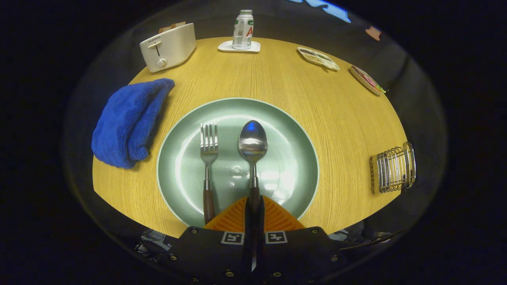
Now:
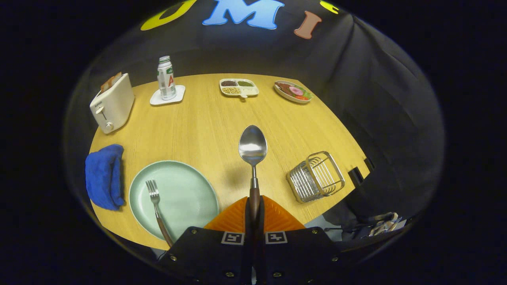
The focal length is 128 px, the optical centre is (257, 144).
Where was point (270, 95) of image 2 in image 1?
[348, 76]
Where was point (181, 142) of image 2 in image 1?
[263, 87]
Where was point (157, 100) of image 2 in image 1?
[227, 48]
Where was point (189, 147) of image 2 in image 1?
[274, 95]
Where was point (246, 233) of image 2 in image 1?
on the gripper
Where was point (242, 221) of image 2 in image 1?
on the gripper
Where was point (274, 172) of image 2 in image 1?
[361, 151]
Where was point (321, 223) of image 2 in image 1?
hidden
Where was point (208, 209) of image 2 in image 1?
[294, 182]
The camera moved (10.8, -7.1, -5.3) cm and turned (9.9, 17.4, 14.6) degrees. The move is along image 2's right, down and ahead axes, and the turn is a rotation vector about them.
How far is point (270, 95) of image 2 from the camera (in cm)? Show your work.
In image 1: (348, 76)
Lens distortion: too large to triangulate
Estimated depth ≈ 54.3 cm
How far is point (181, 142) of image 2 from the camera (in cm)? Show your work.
In image 1: (263, 87)
Lens distortion: too large to triangulate
Estimated depth ≈ 28.2 cm
